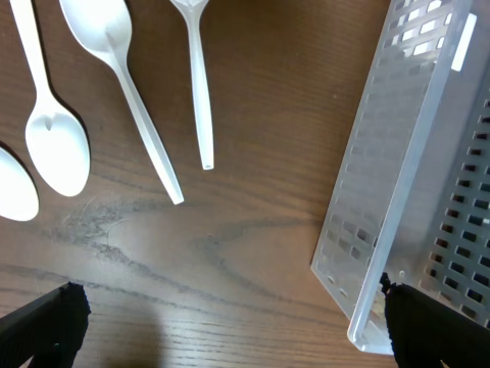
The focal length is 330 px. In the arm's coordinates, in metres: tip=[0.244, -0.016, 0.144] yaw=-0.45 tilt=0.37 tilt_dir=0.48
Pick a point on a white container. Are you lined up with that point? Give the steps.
White container: at (442, 214)
Where the gripper would land: (183, 196)
Error right in the picture ≈ 0.224 m
Error up in the picture ≈ -0.023 m
Picture right, in the arm's axes = (cos(yaw), sin(yaw)) = (cos(-0.45), sin(-0.45)) = (0.900, -0.435)
Picture up, in the arm's axes = (-sin(yaw), cos(yaw)) = (0.435, 0.900)
Move = error right · picture right + error up · picture up = 0.224 · (0.900, -0.435) + (-0.023) · (0.435, 0.900) = (0.192, -0.118) m
Goal = tip + move = (0.244, -0.016) + (0.192, -0.118) = (0.436, -0.134) m
Distance to move = √(0.192² + (-0.118)²) = 0.225 m
Lined up (within 0.02 m)? 0.225 ≥ 0.02, so no
